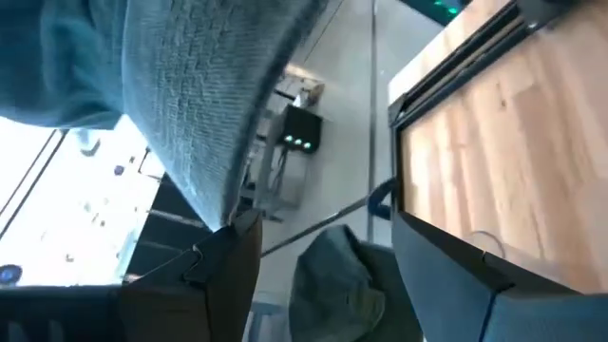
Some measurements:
By how much does the camera's distance to pixel [97, 273] exceed its distance to pixel [384, 100]? Say it as you would aloud. seventy centimetres
By how much does the camera's distance to pixel [500, 180] exceed its distance to pixel [581, 149]? Say it as you would aloud. eight centimetres
By how much does the camera's distance to pixel [268, 260] exceed its distance to pixel [438, 205]? Say it as you would aloud. three hundred fifty centimetres
